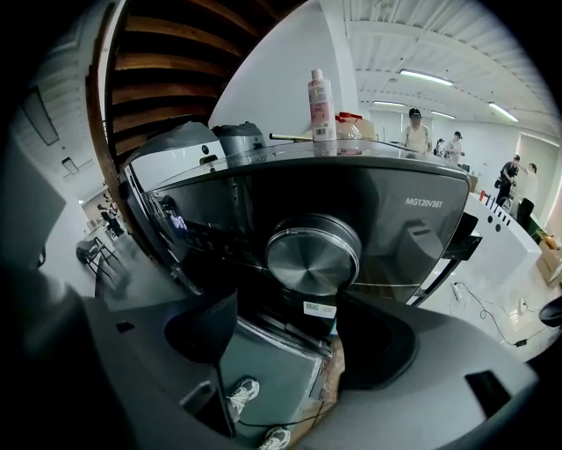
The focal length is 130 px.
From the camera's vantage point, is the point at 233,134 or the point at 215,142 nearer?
the point at 215,142

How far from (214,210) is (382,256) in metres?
0.13

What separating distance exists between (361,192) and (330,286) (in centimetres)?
7.5

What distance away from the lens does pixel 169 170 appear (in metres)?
0.46

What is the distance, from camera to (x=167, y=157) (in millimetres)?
438

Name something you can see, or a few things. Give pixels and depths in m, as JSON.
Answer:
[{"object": "silver dial", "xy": [312, 255], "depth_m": 0.077}]

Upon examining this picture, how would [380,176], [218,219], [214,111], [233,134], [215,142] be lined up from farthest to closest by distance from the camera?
[214,111], [233,134], [215,142], [218,219], [380,176]

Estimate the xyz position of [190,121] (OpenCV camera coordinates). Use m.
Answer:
(-0.475, -0.548, 0.497)

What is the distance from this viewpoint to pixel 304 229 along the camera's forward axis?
0.238 feet

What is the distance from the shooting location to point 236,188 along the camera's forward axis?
0.10 m

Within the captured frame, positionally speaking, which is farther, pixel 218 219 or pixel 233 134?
pixel 233 134

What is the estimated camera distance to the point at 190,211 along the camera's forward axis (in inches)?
4.56

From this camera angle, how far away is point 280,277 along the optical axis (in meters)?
0.11

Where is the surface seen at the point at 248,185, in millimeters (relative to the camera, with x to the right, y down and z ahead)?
(-23, -29, 86)

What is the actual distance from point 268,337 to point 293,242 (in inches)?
7.65

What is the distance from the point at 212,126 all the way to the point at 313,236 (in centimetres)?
216.0

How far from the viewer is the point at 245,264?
11.9cm

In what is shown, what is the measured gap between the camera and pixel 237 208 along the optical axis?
109 millimetres
